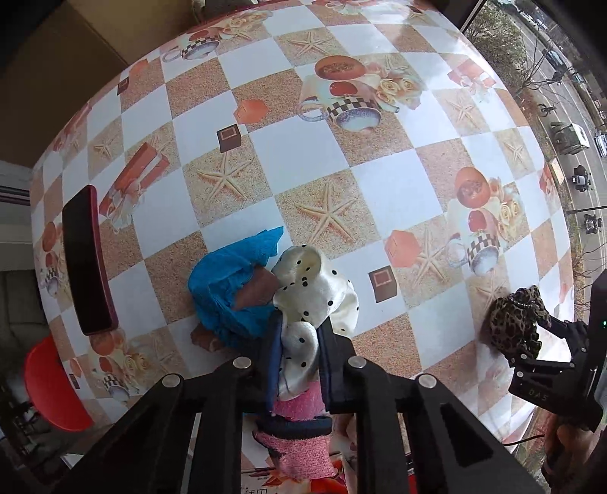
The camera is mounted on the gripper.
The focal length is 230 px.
<question>Now find how far the blue cloth @ [228, 289] is from the point at [196, 316]. In inches, please.</question>
<answer>~2.1 inches</answer>
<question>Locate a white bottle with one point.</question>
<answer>not in view</answer>
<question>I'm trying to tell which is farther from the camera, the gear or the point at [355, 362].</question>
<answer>not in frame</answer>
<question>At which pixel can you see the table, and how far away, in inches?</question>
<answer>[379, 182], 6.9 inches</answer>
